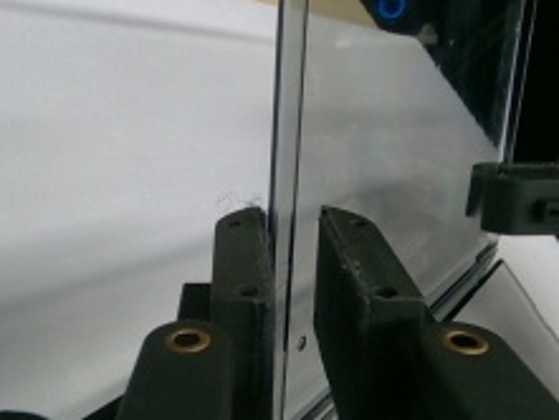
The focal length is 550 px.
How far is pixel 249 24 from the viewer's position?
12.09 inches

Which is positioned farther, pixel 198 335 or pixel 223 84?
pixel 223 84

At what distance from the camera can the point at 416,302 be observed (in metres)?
0.076

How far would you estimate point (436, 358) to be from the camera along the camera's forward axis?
67mm

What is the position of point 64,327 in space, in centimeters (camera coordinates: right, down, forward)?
(-5.5, 3.0, 13.6)

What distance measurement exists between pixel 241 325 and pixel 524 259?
0.385m

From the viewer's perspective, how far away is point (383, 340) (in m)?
0.076

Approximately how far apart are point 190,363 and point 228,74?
21.2 centimetres

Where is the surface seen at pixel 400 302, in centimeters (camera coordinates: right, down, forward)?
(1.6, 1.3, 7.6)

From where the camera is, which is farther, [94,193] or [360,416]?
[94,193]

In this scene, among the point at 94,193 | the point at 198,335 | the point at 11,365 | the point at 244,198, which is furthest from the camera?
the point at 244,198

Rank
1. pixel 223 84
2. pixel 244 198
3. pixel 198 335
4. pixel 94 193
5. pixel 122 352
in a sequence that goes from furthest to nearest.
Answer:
pixel 223 84
pixel 244 198
pixel 94 193
pixel 122 352
pixel 198 335

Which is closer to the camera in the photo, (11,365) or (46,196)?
(11,365)

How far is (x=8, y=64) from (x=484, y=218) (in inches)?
7.46

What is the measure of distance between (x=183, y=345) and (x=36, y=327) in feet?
0.255

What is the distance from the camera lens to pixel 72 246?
0.150m

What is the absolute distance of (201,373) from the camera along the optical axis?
0.208 ft

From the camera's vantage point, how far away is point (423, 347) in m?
0.070

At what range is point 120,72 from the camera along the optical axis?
206mm

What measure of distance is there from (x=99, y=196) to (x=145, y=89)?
6.1 centimetres

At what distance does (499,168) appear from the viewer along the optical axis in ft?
0.797

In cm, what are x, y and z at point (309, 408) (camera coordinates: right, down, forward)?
(0.5, 3.6, 10.0)
